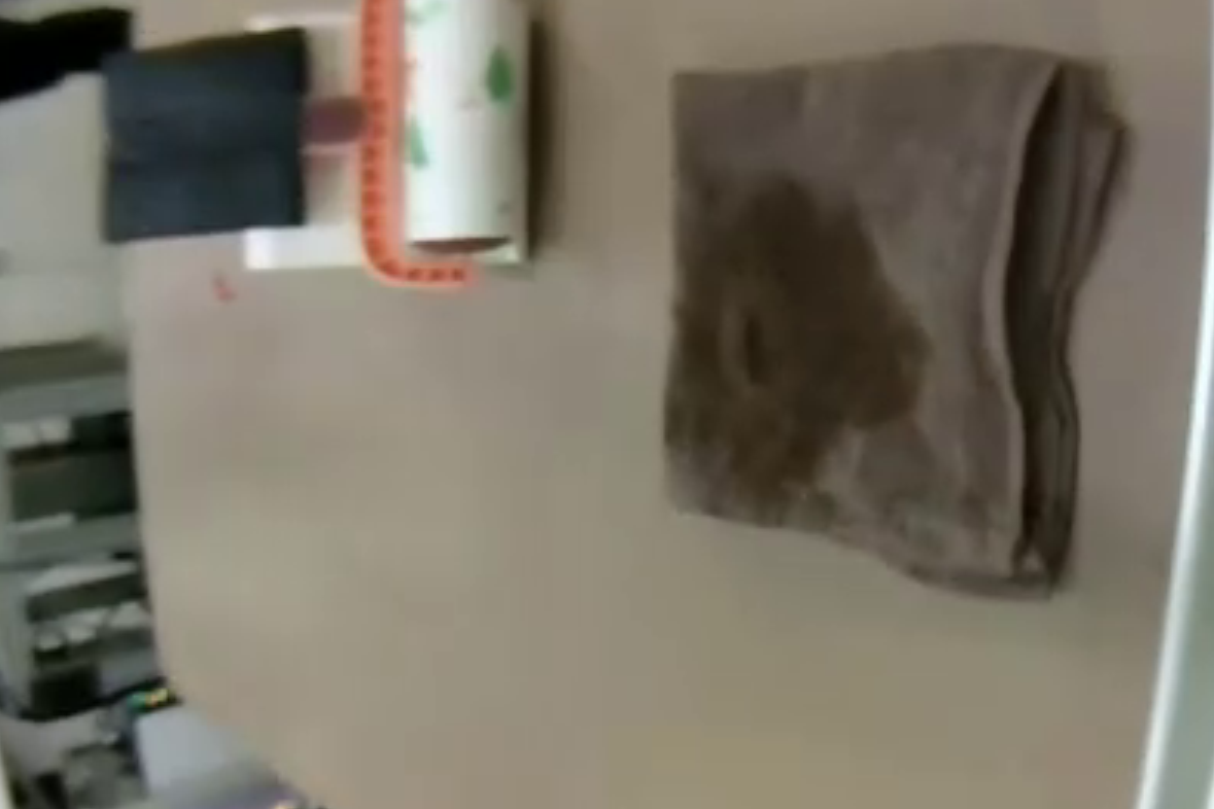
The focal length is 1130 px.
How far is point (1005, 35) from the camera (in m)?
0.31
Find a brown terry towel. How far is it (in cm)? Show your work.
Pixel: (885, 214)
Endpoints: (844, 542), (905, 55)
Span in pixels = √((905 − 844)² + (542 − 55)²) = 491 px
True span ≈ 15.1 cm
Distance = focal length × true span / span in pixels = 1130 × 15.1 / 491 = 34.8 cm
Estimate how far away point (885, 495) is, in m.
0.34
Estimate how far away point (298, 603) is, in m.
0.63
